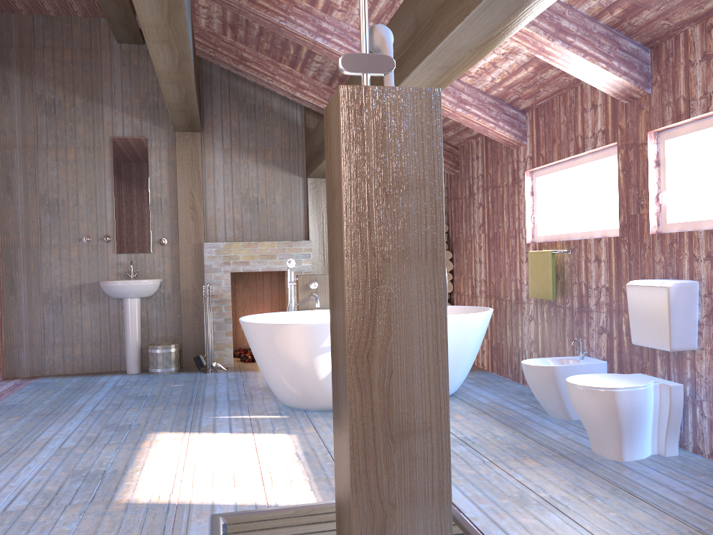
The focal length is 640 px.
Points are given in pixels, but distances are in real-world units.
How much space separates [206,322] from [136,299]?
72 centimetres

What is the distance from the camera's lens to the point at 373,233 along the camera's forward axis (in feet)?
5.06

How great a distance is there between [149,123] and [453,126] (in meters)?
3.14

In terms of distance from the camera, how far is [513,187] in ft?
17.6

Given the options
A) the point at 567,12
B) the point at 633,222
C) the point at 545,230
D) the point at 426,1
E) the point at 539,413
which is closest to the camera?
the point at 426,1

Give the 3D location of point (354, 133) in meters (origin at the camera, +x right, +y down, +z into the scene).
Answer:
(-0.01, -0.32, 1.53)

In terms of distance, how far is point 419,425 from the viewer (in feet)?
5.13

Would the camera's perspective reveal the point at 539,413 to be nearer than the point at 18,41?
Yes

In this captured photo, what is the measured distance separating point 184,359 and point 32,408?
189 centimetres

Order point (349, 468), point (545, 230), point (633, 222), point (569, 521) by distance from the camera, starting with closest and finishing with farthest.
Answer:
point (349, 468)
point (569, 521)
point (633, 222)
point (545, 230)

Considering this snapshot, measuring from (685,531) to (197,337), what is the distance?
17.0 feet

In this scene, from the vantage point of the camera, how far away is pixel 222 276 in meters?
6.61

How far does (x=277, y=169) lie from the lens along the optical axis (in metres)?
6.93

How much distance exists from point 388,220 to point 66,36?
6196 millimetres

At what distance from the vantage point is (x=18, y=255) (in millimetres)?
6394

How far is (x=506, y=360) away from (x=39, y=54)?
17.9 ft

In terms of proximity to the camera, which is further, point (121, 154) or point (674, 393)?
point (121, 154)

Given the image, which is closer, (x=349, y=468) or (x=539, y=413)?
(x=349, y=468)

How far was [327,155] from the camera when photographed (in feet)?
5.67

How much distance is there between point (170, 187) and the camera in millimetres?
6698

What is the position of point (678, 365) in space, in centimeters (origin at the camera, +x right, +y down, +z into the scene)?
(174, 53, 343)

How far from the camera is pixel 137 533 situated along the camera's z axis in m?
2.53

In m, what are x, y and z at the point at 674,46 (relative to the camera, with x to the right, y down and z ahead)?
(1.69, -1.18, 3.39)
